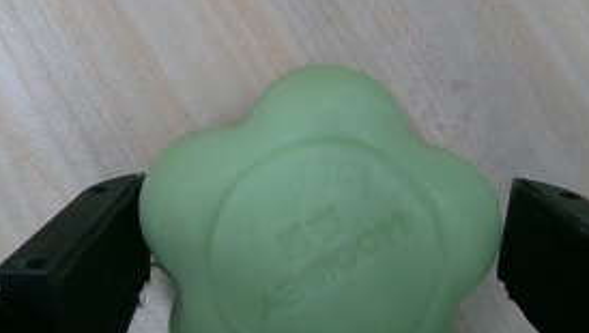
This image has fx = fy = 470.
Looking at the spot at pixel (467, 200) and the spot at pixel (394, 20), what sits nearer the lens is the spot at pixel (467, 200).
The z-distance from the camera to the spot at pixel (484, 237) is 7.5cm.
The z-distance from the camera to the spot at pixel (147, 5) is 11.0cm.
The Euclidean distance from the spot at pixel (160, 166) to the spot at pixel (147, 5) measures 5.8cm.
